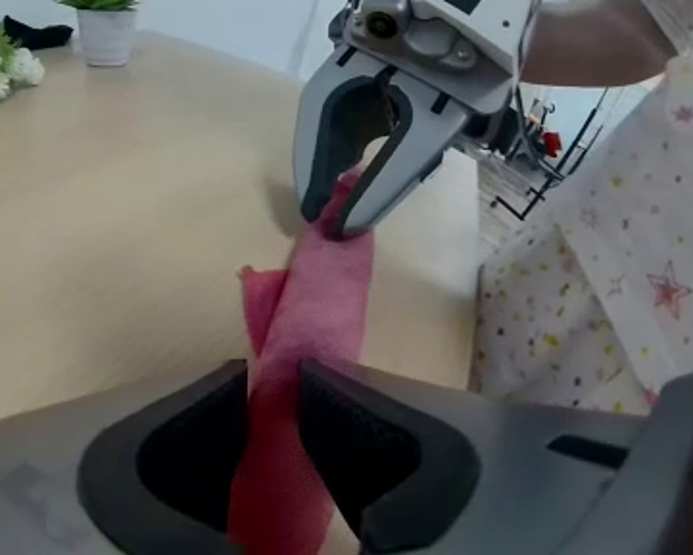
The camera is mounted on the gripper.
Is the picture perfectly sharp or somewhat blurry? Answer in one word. Blurry
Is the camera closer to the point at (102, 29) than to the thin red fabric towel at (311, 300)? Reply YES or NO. NO.
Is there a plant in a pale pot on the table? Yes, a green plant in a pale pot sits near the back of the table.
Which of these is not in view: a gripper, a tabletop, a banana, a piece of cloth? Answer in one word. Banana
